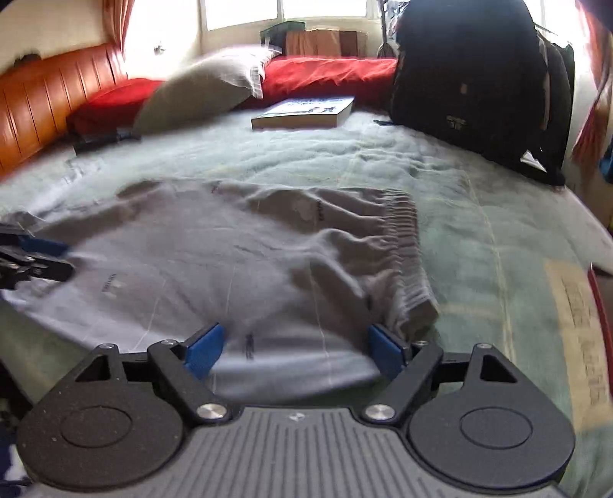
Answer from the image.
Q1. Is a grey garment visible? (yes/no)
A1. yes

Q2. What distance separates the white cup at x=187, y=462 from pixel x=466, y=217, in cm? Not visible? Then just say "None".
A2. None

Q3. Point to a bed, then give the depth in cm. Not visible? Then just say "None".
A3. x=478, y=199, 27.9 cm

